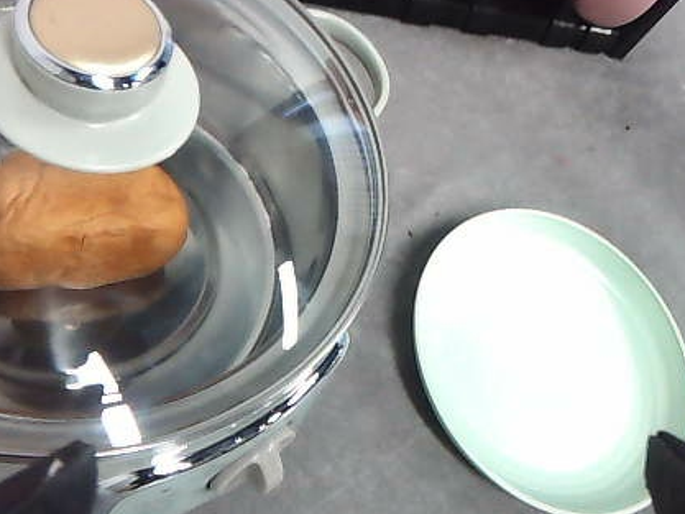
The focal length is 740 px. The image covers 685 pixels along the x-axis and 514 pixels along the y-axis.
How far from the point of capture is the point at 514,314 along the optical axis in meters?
0.49

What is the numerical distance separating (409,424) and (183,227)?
0.587 ft

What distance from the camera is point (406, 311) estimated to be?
463 millimetres

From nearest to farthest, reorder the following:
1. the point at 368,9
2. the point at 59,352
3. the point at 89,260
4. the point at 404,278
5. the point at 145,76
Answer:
the point at 145,76, the point at 89,260, the point at 59,352, the point at 404,278, the point at 368,9

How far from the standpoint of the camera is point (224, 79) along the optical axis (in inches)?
14.77

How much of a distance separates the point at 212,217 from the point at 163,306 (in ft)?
0.18

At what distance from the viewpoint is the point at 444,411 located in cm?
42.4

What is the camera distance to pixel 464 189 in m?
0.52

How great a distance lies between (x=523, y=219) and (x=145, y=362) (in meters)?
0.27

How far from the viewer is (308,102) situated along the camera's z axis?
1.155 feet

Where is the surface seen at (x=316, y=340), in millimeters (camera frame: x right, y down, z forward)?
(-10, 32, 282)

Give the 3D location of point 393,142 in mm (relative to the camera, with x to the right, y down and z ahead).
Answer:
(36, -81, 523)

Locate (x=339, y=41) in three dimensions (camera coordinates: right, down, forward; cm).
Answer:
(-0.1, -10.9, 38.3)

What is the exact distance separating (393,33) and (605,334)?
0.896ft

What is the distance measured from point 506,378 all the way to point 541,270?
0.300ft

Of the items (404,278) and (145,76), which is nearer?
(145,76)

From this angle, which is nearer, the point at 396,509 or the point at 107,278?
the point at 107,278

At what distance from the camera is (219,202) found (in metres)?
0.40

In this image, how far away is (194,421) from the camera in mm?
257

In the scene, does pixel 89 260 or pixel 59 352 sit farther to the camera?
pixel 59 352

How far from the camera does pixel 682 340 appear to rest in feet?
1.68

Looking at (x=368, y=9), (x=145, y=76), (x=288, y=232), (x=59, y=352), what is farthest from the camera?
(x=368, y=9)

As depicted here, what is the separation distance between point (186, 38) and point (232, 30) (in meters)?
0.02
